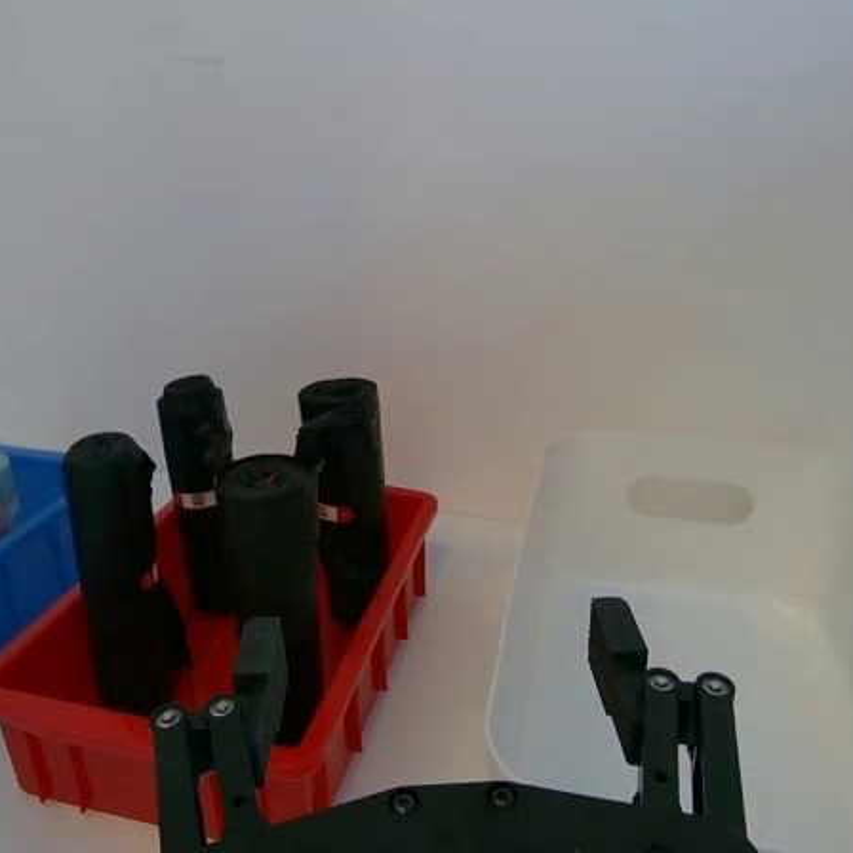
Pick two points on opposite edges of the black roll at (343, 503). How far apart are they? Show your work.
Physical size ≈ 16.0 cm
Opposite edges: (335, 379), (351, 624)
Size in pixels = √((351 - 335)² + (624 - 379)²) = 246 px
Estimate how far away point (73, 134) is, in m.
0.598
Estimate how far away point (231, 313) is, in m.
0.619
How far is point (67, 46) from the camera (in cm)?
57.2
